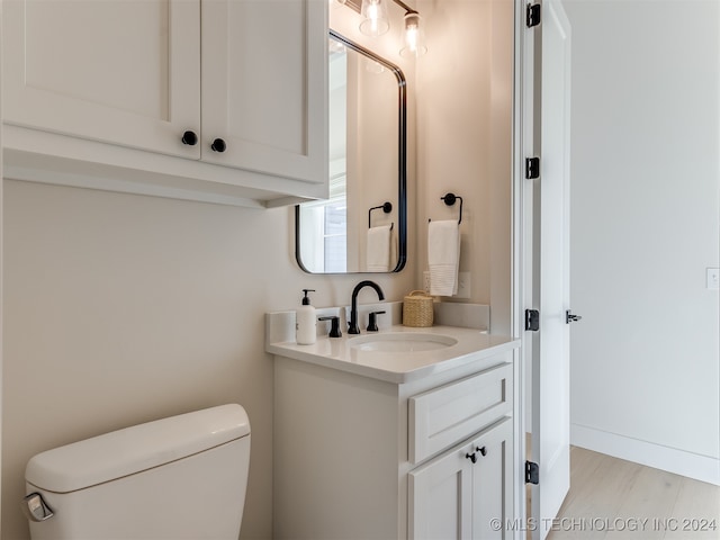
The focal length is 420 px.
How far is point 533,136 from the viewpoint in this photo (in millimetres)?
1663

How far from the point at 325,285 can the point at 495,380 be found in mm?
674

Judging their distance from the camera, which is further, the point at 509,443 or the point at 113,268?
the point at 509,443

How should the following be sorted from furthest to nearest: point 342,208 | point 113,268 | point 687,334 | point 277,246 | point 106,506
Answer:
1. point 687,334
2. point 342,208
3. point 277,246
4. point 113,268
5. point 106,506

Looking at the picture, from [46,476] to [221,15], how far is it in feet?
3.45

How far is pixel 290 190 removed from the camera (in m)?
1.12

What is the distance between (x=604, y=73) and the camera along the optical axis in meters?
2.49

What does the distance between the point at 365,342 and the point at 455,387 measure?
1.37 feet

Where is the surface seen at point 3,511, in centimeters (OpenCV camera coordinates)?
(-80, 54, 93)

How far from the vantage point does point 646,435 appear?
2363 mm

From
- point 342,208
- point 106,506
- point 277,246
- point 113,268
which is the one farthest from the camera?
point 342,208

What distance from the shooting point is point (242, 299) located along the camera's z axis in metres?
1.31

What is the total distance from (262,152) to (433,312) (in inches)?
42.8

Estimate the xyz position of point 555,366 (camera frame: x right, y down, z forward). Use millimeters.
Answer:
(881, 434, 1882)

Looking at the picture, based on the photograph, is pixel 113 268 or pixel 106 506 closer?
pixel 106 506

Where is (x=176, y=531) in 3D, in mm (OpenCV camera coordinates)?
(-426, 606, 966)

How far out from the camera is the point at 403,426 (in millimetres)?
1027

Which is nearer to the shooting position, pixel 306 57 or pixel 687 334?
pixel 306 57

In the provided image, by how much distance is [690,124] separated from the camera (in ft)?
7.25

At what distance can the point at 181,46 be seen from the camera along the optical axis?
899 mm

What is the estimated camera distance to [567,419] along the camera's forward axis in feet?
6.86

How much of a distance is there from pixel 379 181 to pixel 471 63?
2.05 feet

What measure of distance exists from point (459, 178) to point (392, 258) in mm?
452
